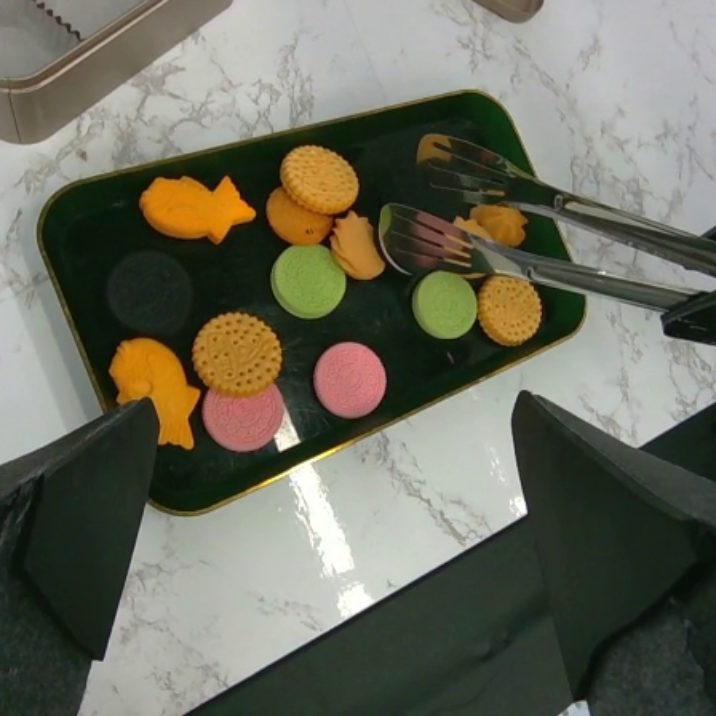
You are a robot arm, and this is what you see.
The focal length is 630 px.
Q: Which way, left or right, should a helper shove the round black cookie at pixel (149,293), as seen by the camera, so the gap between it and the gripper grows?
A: Left
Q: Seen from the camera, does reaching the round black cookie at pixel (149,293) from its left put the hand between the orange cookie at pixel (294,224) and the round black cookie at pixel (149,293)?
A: No
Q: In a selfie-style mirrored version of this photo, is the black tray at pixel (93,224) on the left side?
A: No
